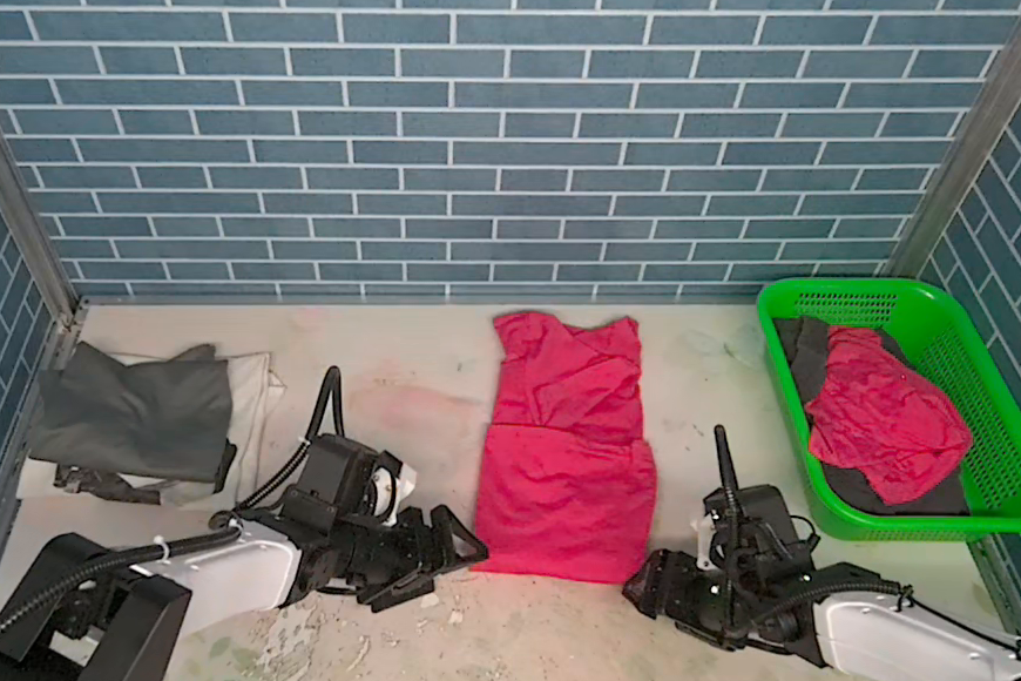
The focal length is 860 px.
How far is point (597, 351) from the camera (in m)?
1.16
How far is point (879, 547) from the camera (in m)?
0.99
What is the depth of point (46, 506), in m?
1.03
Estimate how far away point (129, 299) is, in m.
1.28
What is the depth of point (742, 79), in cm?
101.1
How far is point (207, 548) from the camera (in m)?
0.58
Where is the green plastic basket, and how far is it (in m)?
(1015, 486), 0.975 m
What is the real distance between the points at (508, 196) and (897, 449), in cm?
55.9
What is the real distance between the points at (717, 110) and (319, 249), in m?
0.54
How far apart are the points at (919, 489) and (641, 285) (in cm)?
45.7
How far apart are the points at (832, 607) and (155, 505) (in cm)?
72.8
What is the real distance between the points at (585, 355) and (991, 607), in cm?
54.2
